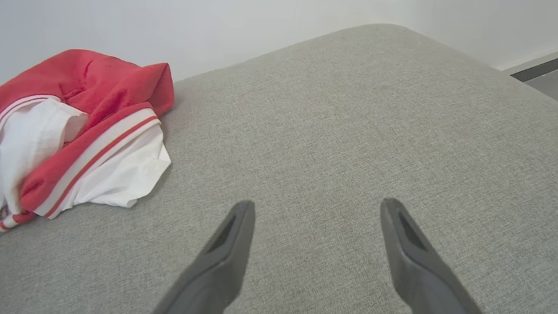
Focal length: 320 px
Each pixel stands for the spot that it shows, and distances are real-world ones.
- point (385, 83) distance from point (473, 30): 54 centimetres
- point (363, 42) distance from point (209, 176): 31 centimetres
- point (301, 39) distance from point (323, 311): 59 centimetres
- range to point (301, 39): 66 centimetres
